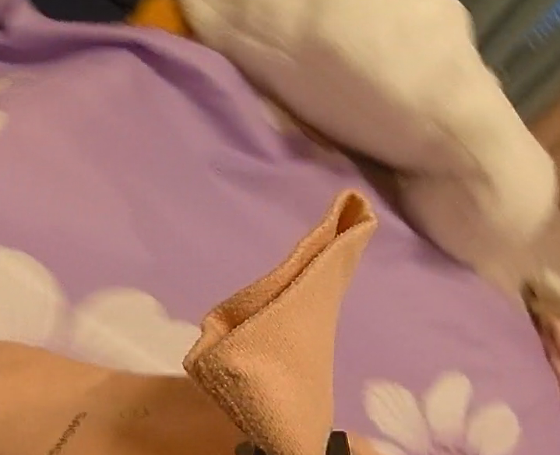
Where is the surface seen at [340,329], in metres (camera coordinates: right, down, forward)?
(0.054, 0.091, 0.420)

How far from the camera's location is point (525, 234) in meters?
0.446

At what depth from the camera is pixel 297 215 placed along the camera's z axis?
1.528 ft

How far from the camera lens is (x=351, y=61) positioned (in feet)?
1.300

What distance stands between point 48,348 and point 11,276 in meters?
0.058

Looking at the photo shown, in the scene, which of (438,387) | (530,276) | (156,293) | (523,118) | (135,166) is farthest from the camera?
(523,118)

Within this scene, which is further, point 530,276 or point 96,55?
point 530,276

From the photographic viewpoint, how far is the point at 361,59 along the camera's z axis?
393 mm

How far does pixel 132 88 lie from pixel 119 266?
0.174m

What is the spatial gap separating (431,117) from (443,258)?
0.542 feet

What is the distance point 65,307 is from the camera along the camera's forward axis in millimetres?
288

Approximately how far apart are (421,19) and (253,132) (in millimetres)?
192

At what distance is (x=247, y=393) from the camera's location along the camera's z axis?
0.299ft

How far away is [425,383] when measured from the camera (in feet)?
1.424

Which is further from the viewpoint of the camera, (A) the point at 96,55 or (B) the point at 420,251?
(B) the point at 420,251

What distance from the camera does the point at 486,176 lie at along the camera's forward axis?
41.2 cm

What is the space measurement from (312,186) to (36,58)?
0.986 feet

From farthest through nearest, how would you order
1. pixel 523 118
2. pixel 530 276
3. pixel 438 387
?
pixel 523 118
pixel 530 276
pixel 438 387

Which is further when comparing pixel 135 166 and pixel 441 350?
pixel 441 350

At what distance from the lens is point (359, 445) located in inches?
13.11

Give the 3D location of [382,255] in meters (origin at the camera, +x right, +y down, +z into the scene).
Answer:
(0.104, 0.027, 0.479)

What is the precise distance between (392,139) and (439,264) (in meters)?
0.149

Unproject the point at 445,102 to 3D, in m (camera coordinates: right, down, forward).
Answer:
(0.146, -0.118, 0.410)
